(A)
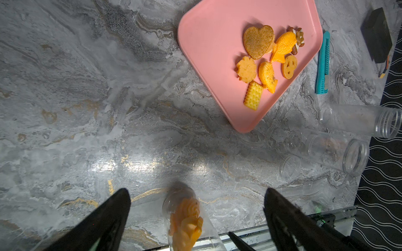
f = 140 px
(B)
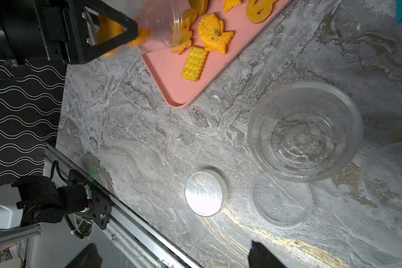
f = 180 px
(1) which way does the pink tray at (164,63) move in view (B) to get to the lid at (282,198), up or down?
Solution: Down.
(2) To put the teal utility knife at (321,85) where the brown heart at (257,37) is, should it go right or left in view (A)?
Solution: Left.
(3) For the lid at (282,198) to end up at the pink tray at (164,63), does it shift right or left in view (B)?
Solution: Left.
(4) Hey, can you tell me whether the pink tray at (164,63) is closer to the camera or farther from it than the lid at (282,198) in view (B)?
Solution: Farther.
